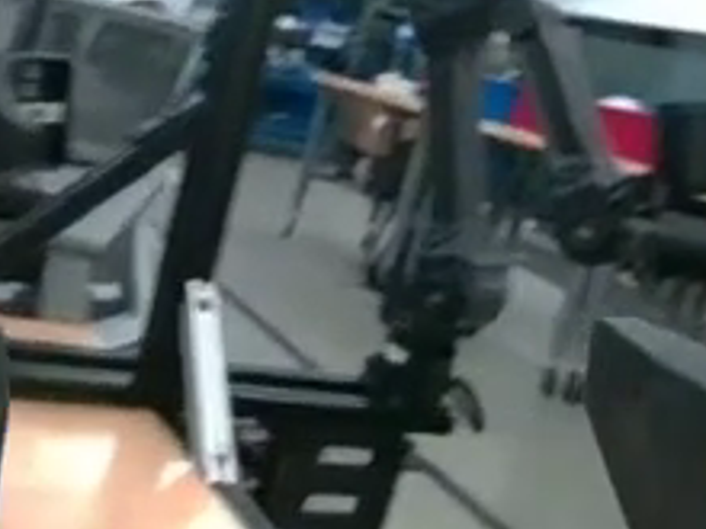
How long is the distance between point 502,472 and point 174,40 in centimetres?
188.8

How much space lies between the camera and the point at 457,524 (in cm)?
294.2

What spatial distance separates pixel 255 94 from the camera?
743mm

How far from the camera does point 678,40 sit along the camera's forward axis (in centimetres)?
535.6

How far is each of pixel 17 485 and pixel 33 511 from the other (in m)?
0.030

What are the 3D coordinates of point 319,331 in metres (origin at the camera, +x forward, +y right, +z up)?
(4.026, -0.143, -0.253)

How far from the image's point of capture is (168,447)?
0.724m

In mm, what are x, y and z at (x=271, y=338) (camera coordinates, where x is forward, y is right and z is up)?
(3872, -314, -269)

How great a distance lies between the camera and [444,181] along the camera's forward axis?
2.950 feet

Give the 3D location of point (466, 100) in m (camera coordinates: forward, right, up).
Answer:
(0.895, 0.093, 0.139)

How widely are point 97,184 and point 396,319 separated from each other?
30.8 cm

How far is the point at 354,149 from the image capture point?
5639 mm

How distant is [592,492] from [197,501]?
283.8 cm

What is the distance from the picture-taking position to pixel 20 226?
2.275ft

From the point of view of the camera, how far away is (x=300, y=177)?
5.751m

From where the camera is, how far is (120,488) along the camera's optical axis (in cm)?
64.1
